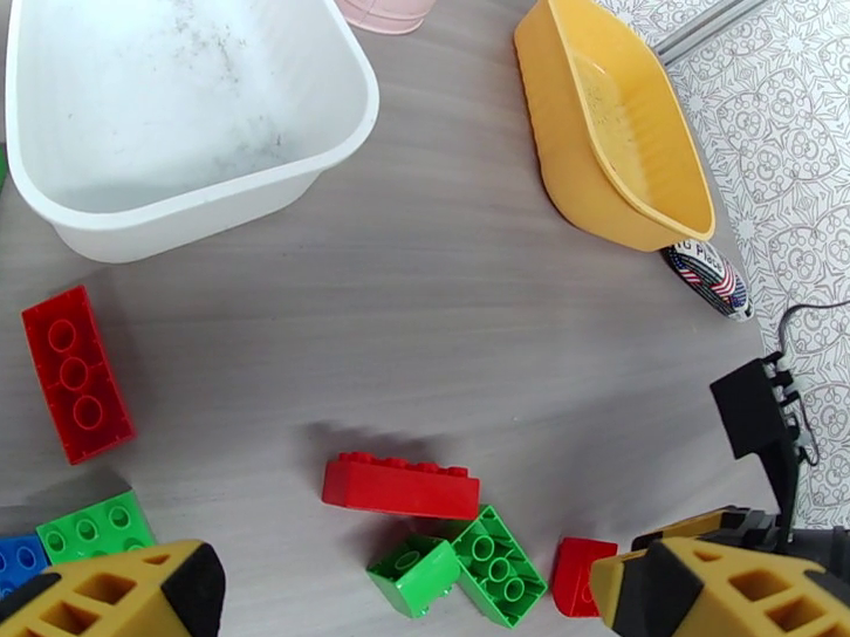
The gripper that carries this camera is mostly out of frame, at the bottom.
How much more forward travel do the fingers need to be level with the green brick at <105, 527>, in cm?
4.3
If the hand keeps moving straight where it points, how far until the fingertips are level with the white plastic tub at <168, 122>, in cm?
18.3
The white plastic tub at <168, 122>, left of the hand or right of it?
left
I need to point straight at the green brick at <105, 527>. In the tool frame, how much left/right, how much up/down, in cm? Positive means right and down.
(-11.9, 4.4)
